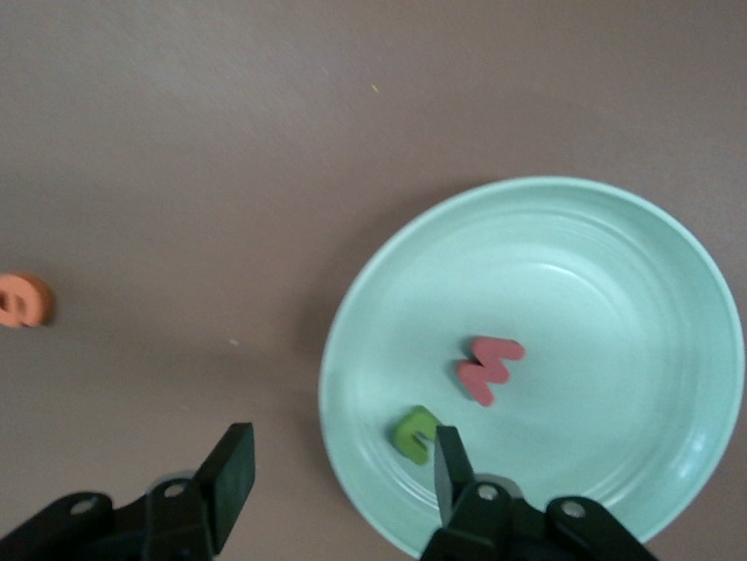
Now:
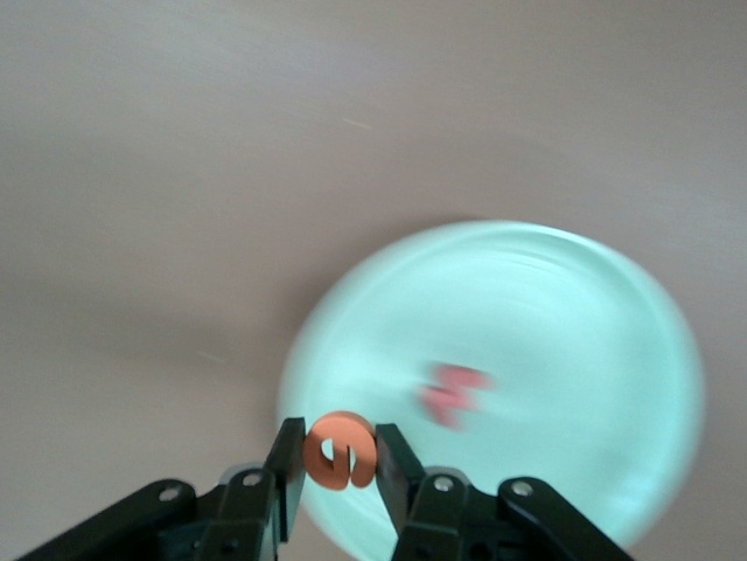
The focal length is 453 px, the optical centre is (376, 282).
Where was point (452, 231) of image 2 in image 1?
[472, 186]
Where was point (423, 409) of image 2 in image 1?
[456, 386]
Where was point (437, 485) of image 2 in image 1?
on the gripper
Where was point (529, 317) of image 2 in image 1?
[561, 276]
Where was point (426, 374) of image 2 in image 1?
[457, 347]
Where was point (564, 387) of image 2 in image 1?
[606, 349]
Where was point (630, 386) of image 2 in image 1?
[678, 341]
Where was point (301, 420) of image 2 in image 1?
on the gripper
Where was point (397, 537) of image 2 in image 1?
on the gripper
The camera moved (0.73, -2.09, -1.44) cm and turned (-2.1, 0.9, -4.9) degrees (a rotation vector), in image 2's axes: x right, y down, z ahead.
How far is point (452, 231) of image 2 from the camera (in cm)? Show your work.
Match in image 1: (472, 186)
Lens distortion: small
Without the rotation = (472, 186) rotated by (2.1, -0.9, 4.9) degrees = (474, 177)
Shift in y = 177 − 231 = -54 px
Pixels from centre = 177 − 282 = -105 px
Depth = (focal length × move down − pixels from centre × move ahead) ÷ shift = (453 × (-2.09) − (-105) × (-1.44)) ÷ (-54) = (-946.77 − 151.2) ÷ (-54) = -1097.97 ÷ (-54) = 20.3 cm
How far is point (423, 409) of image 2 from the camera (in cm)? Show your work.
Match in image 1: (456, 386)
Lens distortion: small
Without the rotation = (456, 386) rotated by (2.1, -0.9, 4.9) degrees = (440, 375)
Shift in y = 375 − 409 = -34 px
Pixels from centre = 375 − 282 = 93 px
Depth = (focal length × move down − pixels from centre × move ahead) ÷ shift = (453 × (-2.09) − 93 × (-1.44)) ÷ (-34) = (-946.77 − (-133.92)) ÷ (-34) = -812.85 ÷ (-34) = 23.9 cm
